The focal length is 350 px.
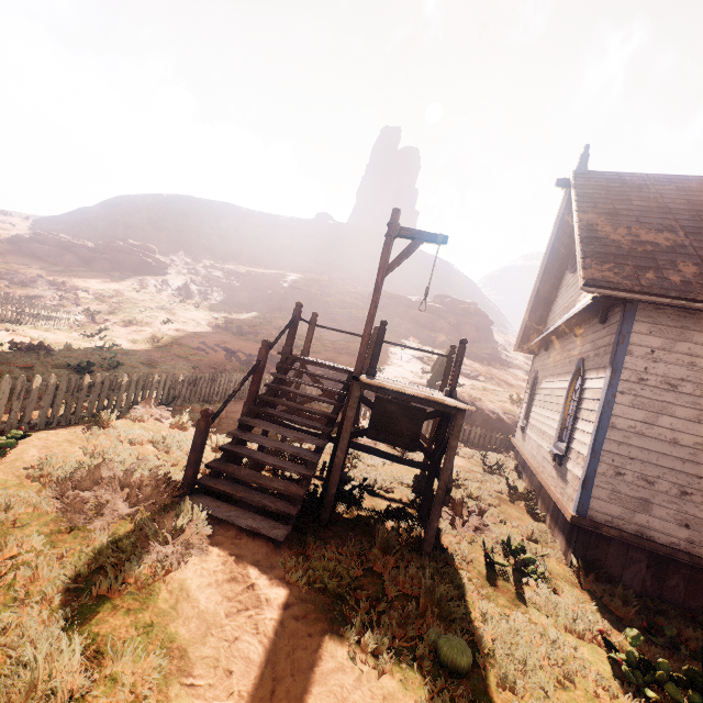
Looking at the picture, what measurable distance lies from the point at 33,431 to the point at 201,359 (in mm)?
16009

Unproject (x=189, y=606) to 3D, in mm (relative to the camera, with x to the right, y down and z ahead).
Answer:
(-1527, 2407, 3312)

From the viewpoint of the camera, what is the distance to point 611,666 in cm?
404

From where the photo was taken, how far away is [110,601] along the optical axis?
315 cm

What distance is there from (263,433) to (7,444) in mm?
4026

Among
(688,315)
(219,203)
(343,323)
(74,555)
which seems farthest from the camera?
(219,203)

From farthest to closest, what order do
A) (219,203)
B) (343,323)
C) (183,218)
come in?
(219,203) → (183,218) → (343,323)

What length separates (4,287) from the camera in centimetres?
2998

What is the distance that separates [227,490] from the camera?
16.6 ft

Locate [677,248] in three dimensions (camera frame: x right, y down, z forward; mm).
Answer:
(6385, -2013, 6891)

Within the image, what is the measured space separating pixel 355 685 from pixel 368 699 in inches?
5.8

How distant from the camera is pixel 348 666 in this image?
10.4 feet

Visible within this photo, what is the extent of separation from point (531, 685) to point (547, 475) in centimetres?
621

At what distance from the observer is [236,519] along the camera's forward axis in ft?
15.5

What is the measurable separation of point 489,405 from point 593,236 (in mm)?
15059

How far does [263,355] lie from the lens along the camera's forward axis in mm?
6449

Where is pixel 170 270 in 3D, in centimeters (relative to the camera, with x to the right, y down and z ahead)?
(-2437, -1089, 4741)

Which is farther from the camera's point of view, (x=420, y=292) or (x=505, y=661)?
(x=420, y=292)

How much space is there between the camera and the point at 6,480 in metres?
4.75

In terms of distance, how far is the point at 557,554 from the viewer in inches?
263

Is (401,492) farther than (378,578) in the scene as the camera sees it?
Yes

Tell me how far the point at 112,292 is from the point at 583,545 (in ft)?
128

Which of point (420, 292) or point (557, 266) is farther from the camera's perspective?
point (420, 292)
